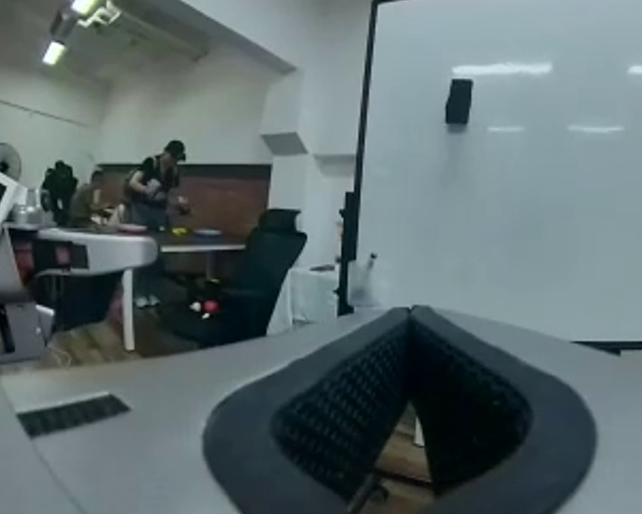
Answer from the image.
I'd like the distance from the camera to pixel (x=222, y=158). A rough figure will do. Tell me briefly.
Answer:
Depth: 11 feet.
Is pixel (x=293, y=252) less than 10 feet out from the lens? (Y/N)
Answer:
Y
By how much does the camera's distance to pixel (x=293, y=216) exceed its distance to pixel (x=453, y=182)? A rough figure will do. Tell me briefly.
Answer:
It's 5 feet deeper.
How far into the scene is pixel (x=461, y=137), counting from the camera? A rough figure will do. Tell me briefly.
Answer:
Roughly 2 feet.
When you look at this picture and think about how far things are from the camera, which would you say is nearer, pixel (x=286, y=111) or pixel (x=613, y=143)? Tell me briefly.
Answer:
I'd say pixel (x=613, y=143).
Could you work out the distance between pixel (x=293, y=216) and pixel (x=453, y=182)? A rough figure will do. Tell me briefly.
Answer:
My estimate is 5 feet.
